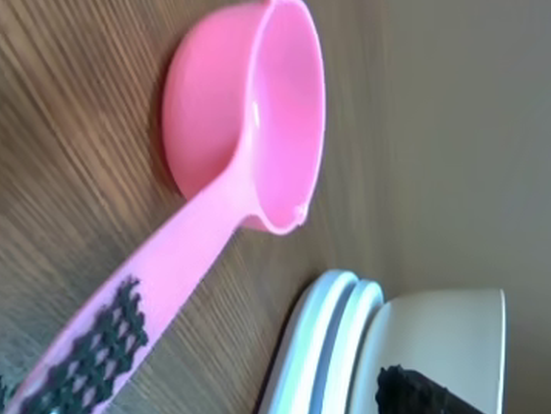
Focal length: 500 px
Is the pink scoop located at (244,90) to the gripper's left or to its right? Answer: Right.
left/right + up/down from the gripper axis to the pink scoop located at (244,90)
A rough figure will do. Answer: 1 cm right / 4 cm up.
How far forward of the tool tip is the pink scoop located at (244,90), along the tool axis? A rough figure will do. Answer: Approx. 6 cm.
